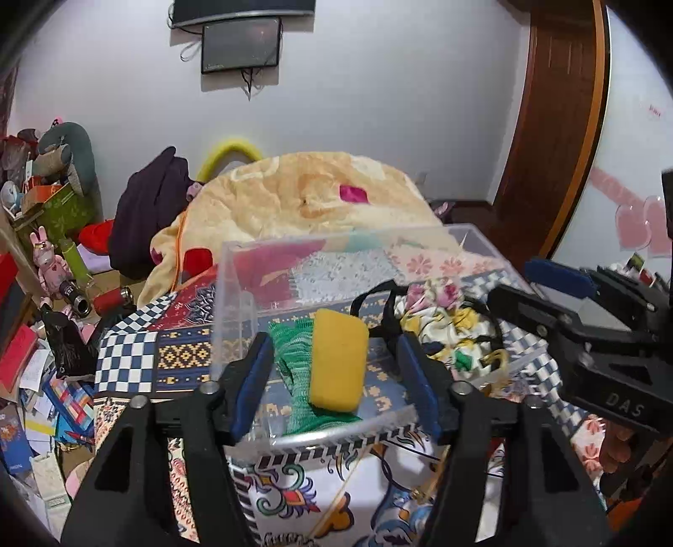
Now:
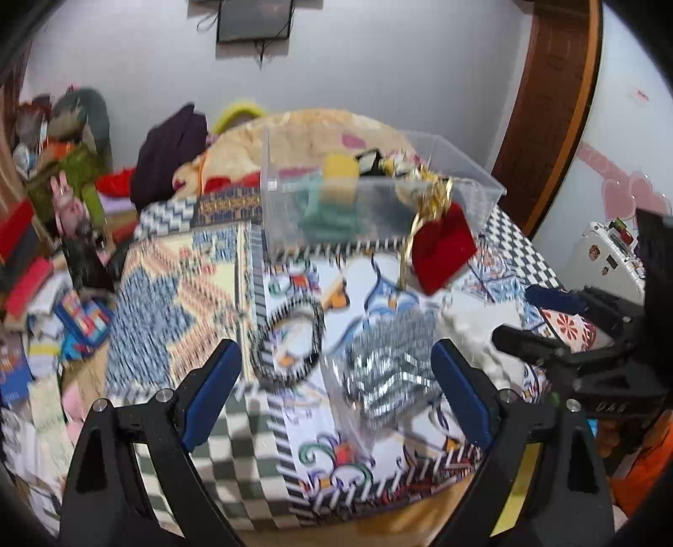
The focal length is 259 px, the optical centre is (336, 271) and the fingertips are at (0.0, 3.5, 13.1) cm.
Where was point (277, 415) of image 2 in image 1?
out of view
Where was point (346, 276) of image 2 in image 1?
[349, 487]
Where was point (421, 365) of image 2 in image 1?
out of view
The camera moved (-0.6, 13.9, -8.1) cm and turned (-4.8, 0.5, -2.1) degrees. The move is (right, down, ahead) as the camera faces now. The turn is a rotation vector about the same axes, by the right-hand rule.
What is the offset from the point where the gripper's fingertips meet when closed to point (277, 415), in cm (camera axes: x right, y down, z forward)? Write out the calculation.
In image 1: out of view, so can't triangulate
Depth by eye ~ 14.5 cm
Right of the camera ~ -3.8 cm
Down from the camera ~ 9.2 cm
From the fingertips = (right, down, depth) - fingertips = (-3.8, 9.2, 14.5) - (0.0, 3.5, 13.1) = (-3.8, 5.7, 1.4) cm
Between the fingers? no
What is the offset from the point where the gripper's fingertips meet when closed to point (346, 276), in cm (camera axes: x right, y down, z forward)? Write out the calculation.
In image 1: (349, 487)
Lens distortion: too large to triangulate
Depth by eye ~ 22.9 cm
Right of the camera = (x - centre x) * depth / focal length = (346 - 336) * 22.9 / 259 = 0.9 cm
Down from the camera = (y - centre y) * depth / focal length = (276 - 271) * 22.9 / 259 = 0.4 cm
From the fingertips = (right, down, depth) - fingertips = (0.9, 0.4, 22.9) - (0.0, 3.5, 13.1) = (0.9, -3.1, 9.8) cm
Between the fingers? no
